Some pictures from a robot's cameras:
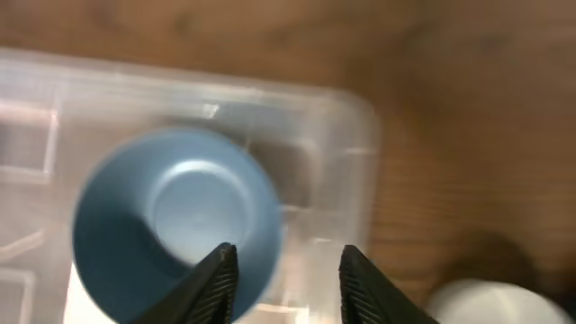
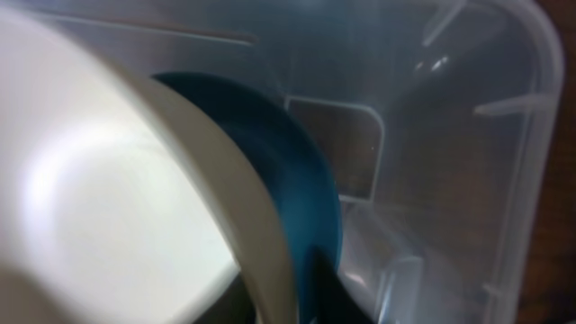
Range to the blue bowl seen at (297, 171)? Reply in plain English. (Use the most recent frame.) The blue bowl seen at (297, 171) sits 15.2 centimetres from the camera.
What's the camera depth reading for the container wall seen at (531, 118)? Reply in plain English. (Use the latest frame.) The photo places the container wall seen at (531, 118) at a depth of 20.7 centimetres.
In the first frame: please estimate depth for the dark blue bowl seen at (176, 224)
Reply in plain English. The estimated depth of the dark blue bowl seen at (176, 224) from the camera is 29.0 centimetres.
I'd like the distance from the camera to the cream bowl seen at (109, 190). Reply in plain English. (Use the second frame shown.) The z-distance from the camera to the cream bowl seen at (109, 190) is 13.3 centimetres.
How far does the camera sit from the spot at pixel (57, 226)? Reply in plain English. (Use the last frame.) Relative to the camera, the spot at pixel (57, 226) sits at a depth of 13.6 centimetres.
